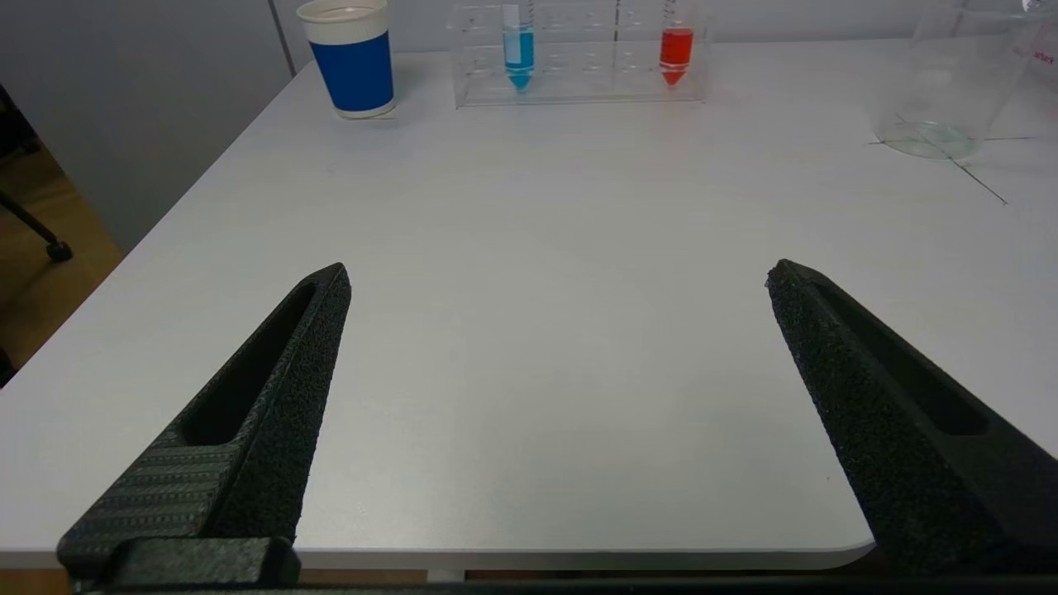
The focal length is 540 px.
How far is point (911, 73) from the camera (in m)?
0.420
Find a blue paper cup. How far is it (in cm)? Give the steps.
Position in the image: (361, 89)
Endpoints: (317, 61), (390, 54)
Size in the image = sqrt((390 - 317)^2 + (61 - 54)^2) = 73 px
True size: about 6.4 cm
Depth = focal length * true size / size in the image = 540 * 6.4 / 73 = 47.3 cm
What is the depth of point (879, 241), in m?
0.342
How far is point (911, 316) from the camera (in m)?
0.292
